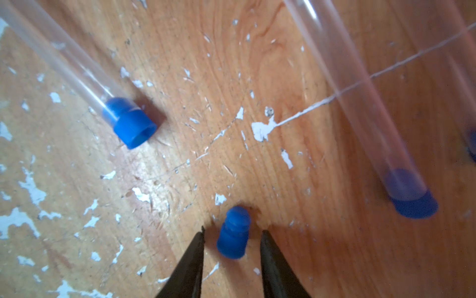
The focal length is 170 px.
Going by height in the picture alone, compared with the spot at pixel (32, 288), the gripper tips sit higher.
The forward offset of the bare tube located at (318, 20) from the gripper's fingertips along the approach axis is 4cm.
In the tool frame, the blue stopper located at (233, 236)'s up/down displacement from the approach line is 1cm up.
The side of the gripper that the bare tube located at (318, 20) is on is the right.
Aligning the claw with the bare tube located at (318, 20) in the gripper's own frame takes 4cm right and 10cm up.
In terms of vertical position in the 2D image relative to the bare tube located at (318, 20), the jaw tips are further down.
